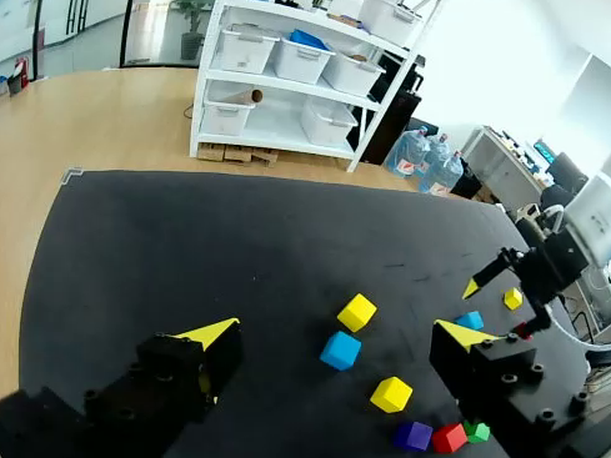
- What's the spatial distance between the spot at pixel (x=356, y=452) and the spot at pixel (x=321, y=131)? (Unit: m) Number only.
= 1.69
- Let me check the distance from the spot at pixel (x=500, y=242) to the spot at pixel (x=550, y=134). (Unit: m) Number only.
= 3.06
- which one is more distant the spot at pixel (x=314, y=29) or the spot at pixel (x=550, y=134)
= spot at pixel (x=550, y=134)
